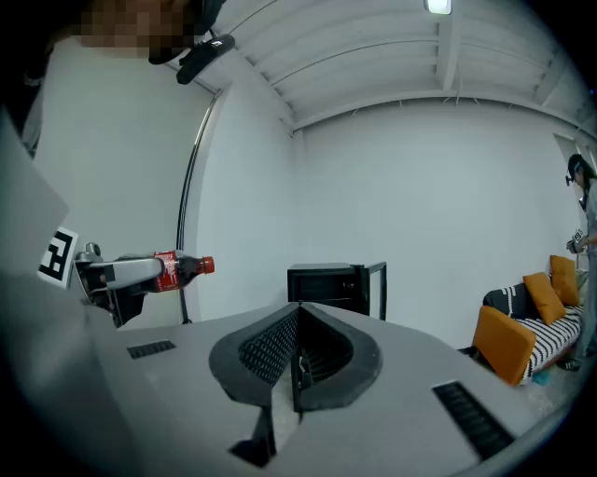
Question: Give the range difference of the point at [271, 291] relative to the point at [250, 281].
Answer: 7.0 inches

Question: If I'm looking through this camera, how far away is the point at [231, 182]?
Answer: 33.1 inches

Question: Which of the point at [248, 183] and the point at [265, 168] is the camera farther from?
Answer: the point at [265, 168]

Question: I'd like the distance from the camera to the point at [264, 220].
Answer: 43.3 inches

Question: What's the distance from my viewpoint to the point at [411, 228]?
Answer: 40.5 inches

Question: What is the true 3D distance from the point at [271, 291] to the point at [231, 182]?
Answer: 34.3 inches

